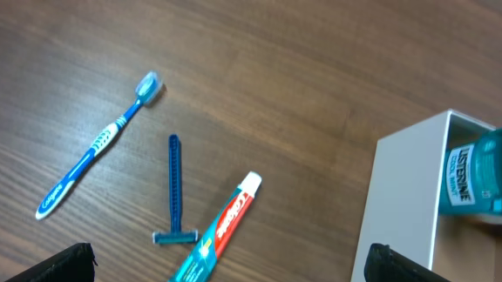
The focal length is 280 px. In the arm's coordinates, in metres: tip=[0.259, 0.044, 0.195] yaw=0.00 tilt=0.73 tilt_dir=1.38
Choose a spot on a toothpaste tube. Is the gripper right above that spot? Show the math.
Toothpaste tube: pixel (216, 239)
Spot straight below the gripper: (198, 240)
Error right in the image: about 0.018 m
Error up in the image: about 0.001 m
Image right, in the arm's axes = (cos(yaw), sin(yaw)) = (cos(0.00), sin(0.00)) = (1.000, 0.000)
Image up, in the arm's axes = (-sin(yaw), cos(yaw)) = (0.000, 1.000)
Move = error right * image right + error up * image up = 0.018 * (1.000, 0.000) + 0.001 * (0.000, 1.000) = (0.018, 0.001) m
Target = tip + move = (0.259, 0.044) + (0.018, 0.001) = (0.277, 0.045) m
Length of the move = sqrt(0.018^2 + 0.001^2) = 0.018 m
Lined up (within 0.02 m)? 0.018 < 0.02, so yes
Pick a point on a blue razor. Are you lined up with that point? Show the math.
Blue razor: pixel (175, 191)
Spot straight below the gripper: (198, 240)
Error right in the image: about -0.025 m
Error up in the image: about 0.049 m
Image right, in the arm's axes = (cos(yaw), sin(yaw)) = (cos(0.00), sin(0.00)) = (1.000, 0.000)
Image up, in the arm's axes = (-sin(yaw), cos(yaw)) = (0.000, 1.000)
Move = error right * image right + error up * image up = -0.025 * (1.000, 0.000) + 0.049 * (0.000, 1.000) = (-0.025, 0.049) m
Target = tip + move = (0.259, 0.044) + (-0.025, 0.049) = (0.234, 0.093) m
Length of the move = sqrt((-0.025)^2 + 0.049^2) = 0.055 m
Lined up (within 0.02 m)? 0.055 >= 0.02, so no
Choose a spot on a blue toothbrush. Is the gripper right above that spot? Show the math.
Blue toothbrush: pixel (101, 143)
Spot straight below the gripper: (198, 240)
Error right in the image: about -0.103 m
Error up in the image: about 0.096 m
Image right, in the arm's axes = (cos(yaw), sin(yaw)) = (cos(0.00), sin(0.00)) = (1.000, 0.000)
Image up, in the arm's axes = (-sin(yaw), cos(yaw)) = (0.000, 1.000)
Move = error right * image right + error up * image up = -0.103 * (1.000, 0.000) + 0.096 * (0.000, 1.000) = (-0.103, 0.096) m
Target = tip + move = (0.259, 0.044) + (-0.103, 0.096) = (0.156, 0.140) m
Length of the move = sqrt((-0.103)^2 + 0.096^2) = 0.141 m
Lined up (within 0.02 m)? 0.141 >= 0.02, so no
